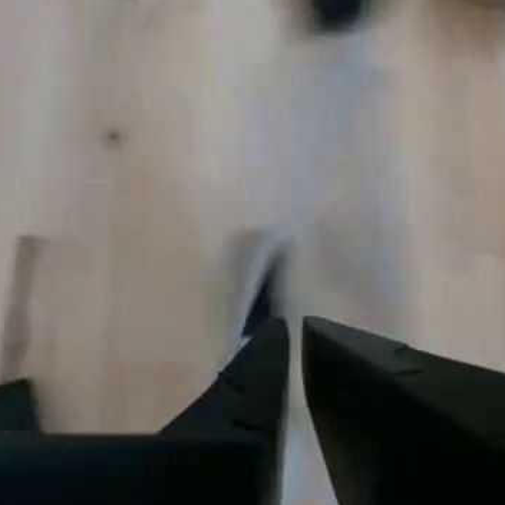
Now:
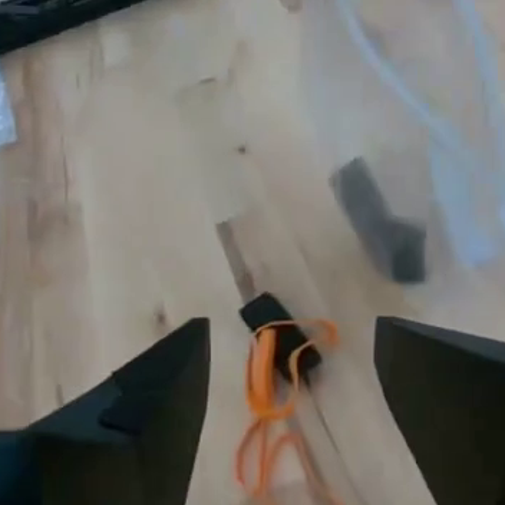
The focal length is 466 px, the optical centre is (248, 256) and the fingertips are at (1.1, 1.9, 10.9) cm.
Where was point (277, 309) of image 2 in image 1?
[29, 417]
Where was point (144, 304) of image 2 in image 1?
out of view
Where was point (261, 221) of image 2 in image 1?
[85, 254]
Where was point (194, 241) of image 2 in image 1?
out of view
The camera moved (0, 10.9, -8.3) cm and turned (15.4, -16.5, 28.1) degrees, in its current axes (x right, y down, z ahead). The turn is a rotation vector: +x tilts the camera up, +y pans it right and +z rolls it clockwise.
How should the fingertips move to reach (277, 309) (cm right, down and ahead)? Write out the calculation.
Match in image 1: (29, 417)
Lens distortion: small
Without the rotation = (29, 417) rotated by (-15.4, 16.5, -28.1) degrees = (290, 619)
Shift in y = 619 - 309 = 310 px
Pixels from centre = 619 - 256 = 363 px
Depth = (focal length × move down - pixels from centre × move ahead) / shift = (466 × 10.9 - 363 × (-8.3)) / 310 = (5079.4 - (-3012.9)) / 310 = 8092.3 / 310 = 26.1 cm
Right of the camera = (x - centre x) × depth / focal length = (277 - 248) × 26.1 / 466 = 1.6 cm
Down from the camera = (y - centre y) × depth / focal length = (309 - 256) × 26.1 / 466 = 3.0 cm
From the fingertips = (right, down, depth) - fingertips = (1.6, 3.0, 26.1) - (1.1, 1.9, 10.9) = (0.5, 1.1, 15.2) cm
Between the fingers? no
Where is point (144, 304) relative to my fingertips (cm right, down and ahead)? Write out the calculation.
Match in image 1: out of view, so can't triangulate
Depth by eye ≈ 29.1 cm
Right of the camera = (x - centre x) × depth / focal length = (144 - 248) × 29.1 / 466 = -6.5 cm
Down from the camera = (y - centre y) × depth / focal length = (304 - 256) × 29.1 / 466 = 3.0 cm
From the fingertips = (right, down, depth) - fingertips = (-6.5, 3.0, 29.1) - (1.1, 1.9, 10.9) = (-7.6, 1.1, 18.2) cm
Between the fingers? no
